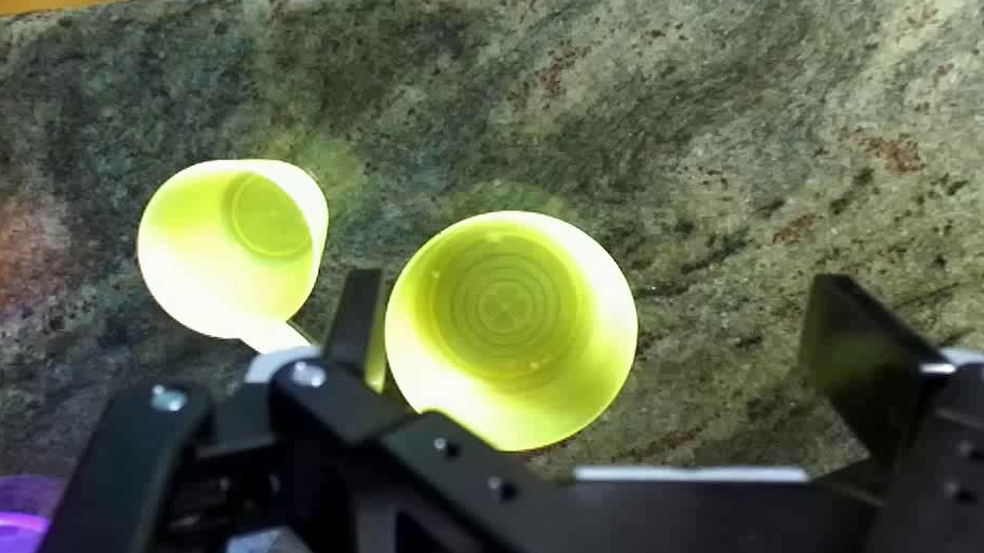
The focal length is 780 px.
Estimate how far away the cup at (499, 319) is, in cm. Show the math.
True size ≈ 11.8 cm
Opposite edges: (402, 274), (625, 378)
Size in pixels = √((625 - 402)² + (378 - 274)²) = 246 px
Distance from the camera = focal length · true size / size in pixels = 780 · 11.8 / 246 = 37.4 cm
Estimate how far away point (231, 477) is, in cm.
11.1
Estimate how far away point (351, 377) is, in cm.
11.6
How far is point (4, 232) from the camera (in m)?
0.42
